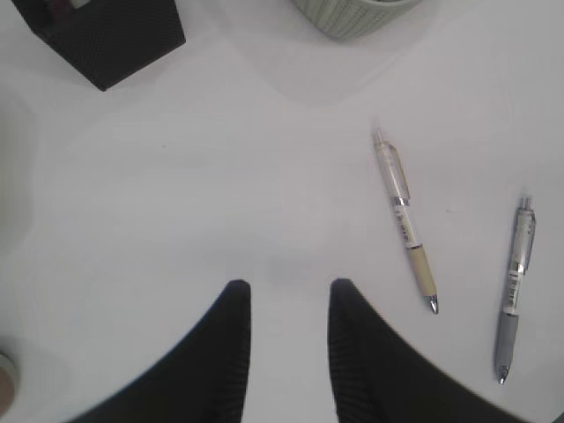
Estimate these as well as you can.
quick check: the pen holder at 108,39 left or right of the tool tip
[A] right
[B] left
B
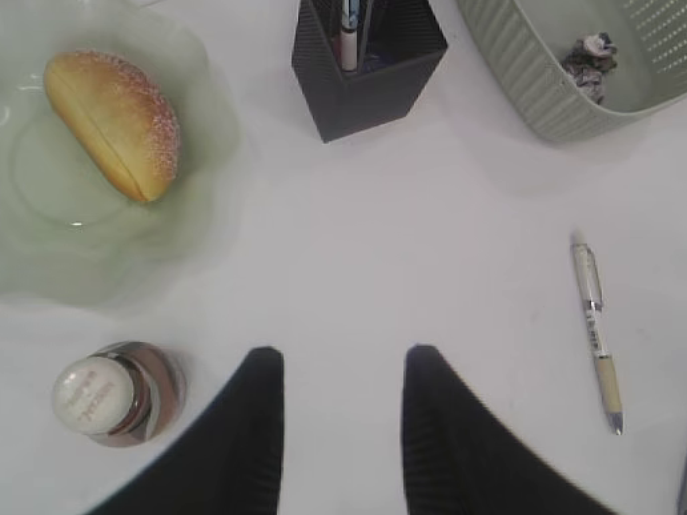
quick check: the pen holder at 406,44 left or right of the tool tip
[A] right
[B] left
A
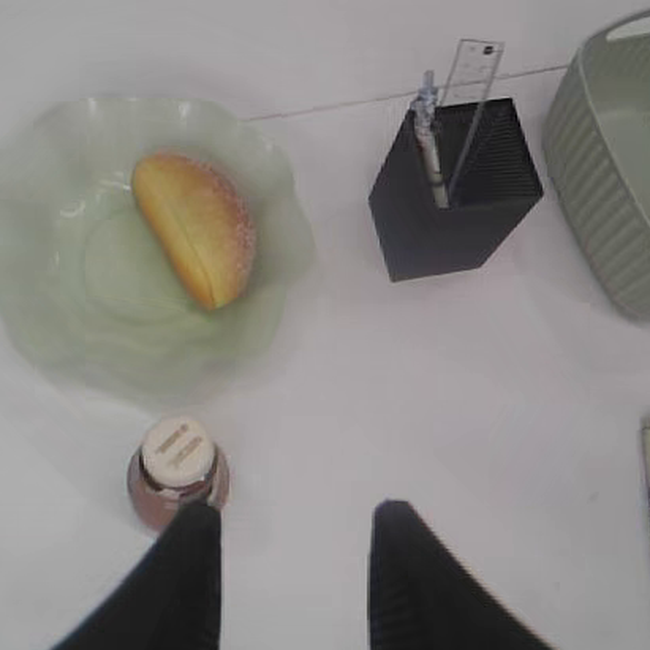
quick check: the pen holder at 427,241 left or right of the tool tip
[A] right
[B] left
A
